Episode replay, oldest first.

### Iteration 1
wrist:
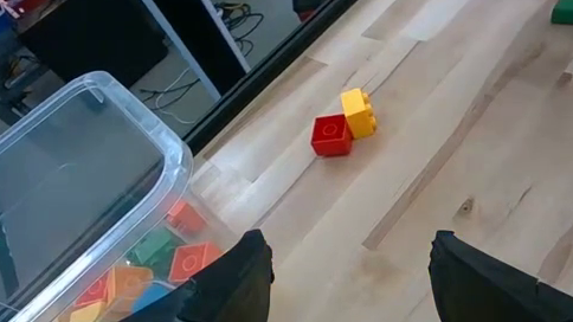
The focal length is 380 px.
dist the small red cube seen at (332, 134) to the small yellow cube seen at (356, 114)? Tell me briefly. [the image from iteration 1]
The distance is about 0.029 metres.

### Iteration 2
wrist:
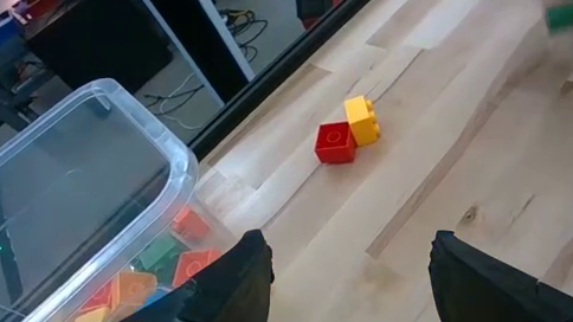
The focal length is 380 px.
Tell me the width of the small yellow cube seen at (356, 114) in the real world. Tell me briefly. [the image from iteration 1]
About 0.025 metres across.
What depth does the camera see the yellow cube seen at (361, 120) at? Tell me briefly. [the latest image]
0.337 metres.
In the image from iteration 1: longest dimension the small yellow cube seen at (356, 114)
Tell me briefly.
Roughly 0.045 metres.
